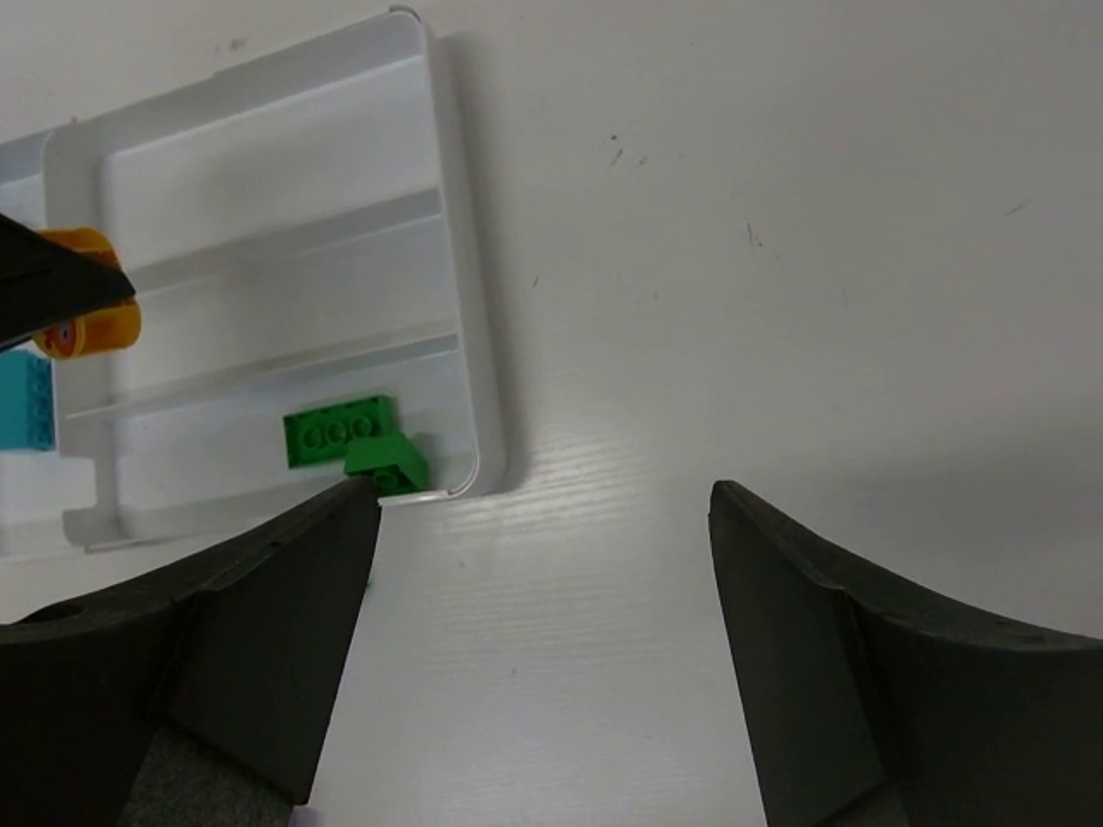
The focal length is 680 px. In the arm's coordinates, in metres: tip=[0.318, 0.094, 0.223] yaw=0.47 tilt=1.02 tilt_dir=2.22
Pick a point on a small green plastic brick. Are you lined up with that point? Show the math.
Small green plastic brick: pixel (319, 435)
Going straight down, the gripper lands at: (669, 494)
Offset right in the image ≈ -0.191 m
Offset up in the image ≈ 0.032 m
Image right, in the arm's axes = (cos(yaw), sin(yaw)) = (cos(0.47), sin(0.47)) = (0.892, 0.453)
Image up, in the arm's axes = (-sin(yaw), cos(yaw)) = (-0.453, 0.892)
Move = offset right × image right + offset up × image up = -0.191 × (0.892, 0.453) + 0.032 × (-0.453, 0.892) = (-0.185, -0.058) m
New position = tip + move = (0.318, 0.094) + (-0.185, -0.058) = (0.133, 0.036) m
Length of the move = √((-0.185)² + (-0.058)²) = 0.194 m
Lined up (within 0.02 m)? 0.194 ≥ 0.02, so no
